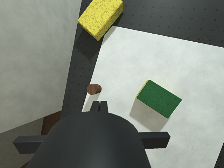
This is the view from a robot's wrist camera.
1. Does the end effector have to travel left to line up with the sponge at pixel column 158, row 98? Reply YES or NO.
NO.
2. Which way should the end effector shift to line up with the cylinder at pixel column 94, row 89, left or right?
Left, judging by the image.
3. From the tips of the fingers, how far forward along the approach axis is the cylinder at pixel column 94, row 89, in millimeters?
104 millimeters from the fingertips.
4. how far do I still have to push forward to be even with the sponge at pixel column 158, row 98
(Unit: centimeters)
7.3 centimeters from the fingertips.
